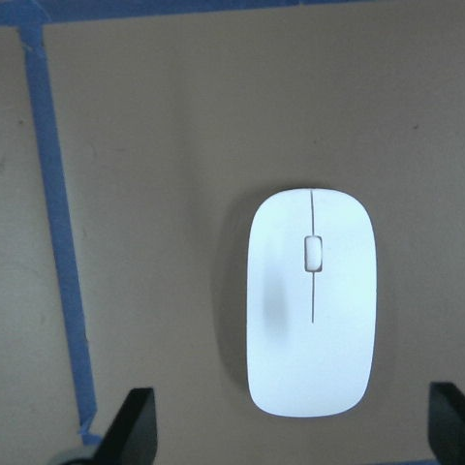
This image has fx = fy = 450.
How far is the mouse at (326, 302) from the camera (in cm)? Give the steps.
True span: about 5.9 cm
Edge pixels: (246, 302), (375, 302)
Apparent span = 375 - 246 = 129 px
Depth = focal length * true span / apparent span = 450 * 5.9 / 129 = 20.6 cm
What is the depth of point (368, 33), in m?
0.195
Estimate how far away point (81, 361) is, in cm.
22.6
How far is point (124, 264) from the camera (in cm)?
21.6
